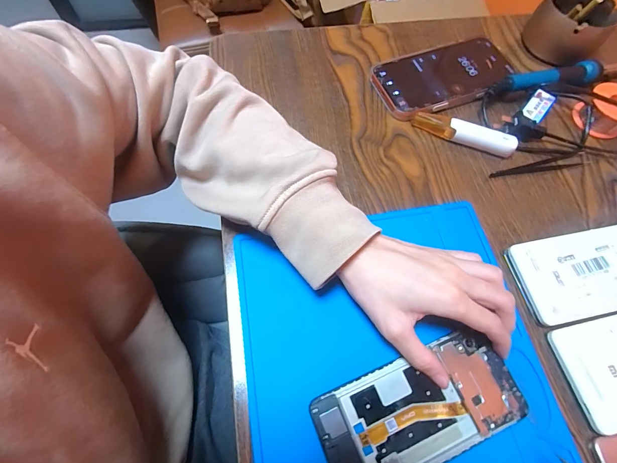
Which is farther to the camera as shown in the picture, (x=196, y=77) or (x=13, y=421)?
(x=196, y=77)

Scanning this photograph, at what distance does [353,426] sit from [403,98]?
1.043 ft

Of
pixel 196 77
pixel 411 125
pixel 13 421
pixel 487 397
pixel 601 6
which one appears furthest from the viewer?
pixel 601 6

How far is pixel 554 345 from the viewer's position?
257 mm

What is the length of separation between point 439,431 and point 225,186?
25.4cm

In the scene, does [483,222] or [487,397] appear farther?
[483,222]

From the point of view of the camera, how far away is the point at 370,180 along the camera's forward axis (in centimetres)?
31.7

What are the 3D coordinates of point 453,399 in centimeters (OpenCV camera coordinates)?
(10.8, 12.6, 23.5)

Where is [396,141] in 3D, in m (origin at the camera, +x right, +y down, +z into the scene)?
(0.094, -0.096, 0.337)

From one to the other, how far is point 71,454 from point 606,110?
0.58 meters

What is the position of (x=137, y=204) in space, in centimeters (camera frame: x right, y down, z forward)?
(-34.8, -5.6, 64.5)

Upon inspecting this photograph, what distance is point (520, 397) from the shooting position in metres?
0.23

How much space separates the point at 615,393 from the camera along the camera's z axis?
9.43 inches

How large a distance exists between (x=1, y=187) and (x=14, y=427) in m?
0.14

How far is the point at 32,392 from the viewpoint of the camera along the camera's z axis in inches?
7.37

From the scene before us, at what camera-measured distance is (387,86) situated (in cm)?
35.6

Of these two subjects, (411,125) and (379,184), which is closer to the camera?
(379,184)

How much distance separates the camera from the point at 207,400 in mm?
427

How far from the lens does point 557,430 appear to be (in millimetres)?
237

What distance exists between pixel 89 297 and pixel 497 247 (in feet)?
1.24

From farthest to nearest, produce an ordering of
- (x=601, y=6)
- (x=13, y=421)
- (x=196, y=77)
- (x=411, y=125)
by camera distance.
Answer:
1. (x=601, y=6)
2. (x=411, y=125)
3. (x=196, y=77)
4. (x=13, y=421)

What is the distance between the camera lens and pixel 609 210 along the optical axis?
319 millimetres

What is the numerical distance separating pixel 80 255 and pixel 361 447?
25.4 cm
